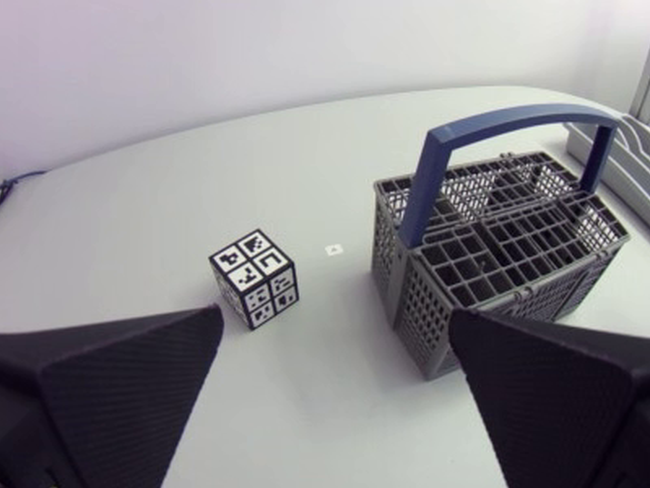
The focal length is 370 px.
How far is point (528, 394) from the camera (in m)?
0.065
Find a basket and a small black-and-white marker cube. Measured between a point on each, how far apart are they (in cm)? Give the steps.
Basket: pixel (501, 236), depth ~ 27.8 cm
Small black-and-white marker cube: pixel (251, 265), depth ~ 33.0 cm
Offset in the image plane ~ 21.3 cm
Depth offset = 33.0 - 27.8 = 5.2 cm
Distance = sqrt(offset in the image plane**2 + depth offset**2) = sqrt(21.3**2 + 5.2**2) = 21.9 cm
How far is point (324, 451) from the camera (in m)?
0.261
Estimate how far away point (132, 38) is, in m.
0.499
